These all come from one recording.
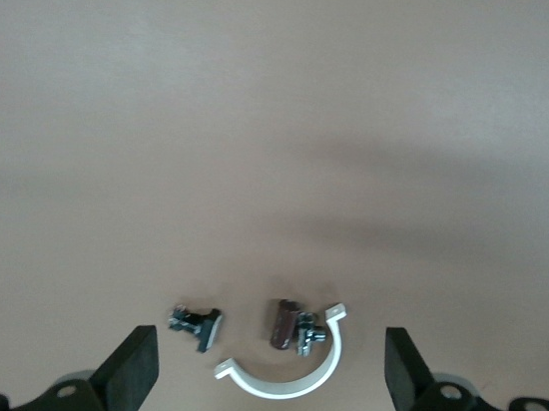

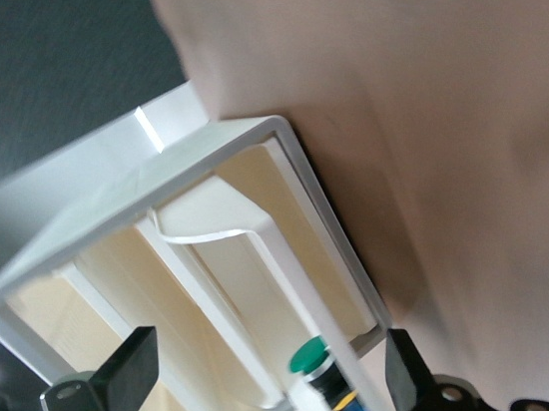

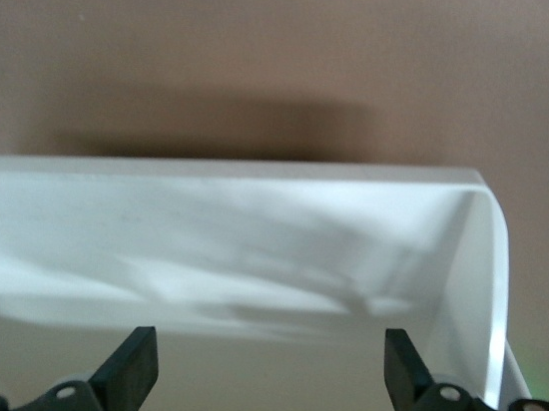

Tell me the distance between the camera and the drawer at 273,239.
Looks like 16.6 cm.
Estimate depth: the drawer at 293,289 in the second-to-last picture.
That's 24.4 cm.
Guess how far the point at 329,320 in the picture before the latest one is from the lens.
The depth is 25.8 cm.
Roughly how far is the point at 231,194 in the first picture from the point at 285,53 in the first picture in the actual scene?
Approximately 18.1 cm.
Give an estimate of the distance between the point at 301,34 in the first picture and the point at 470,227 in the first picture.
About 33.1 cm, straight-line.
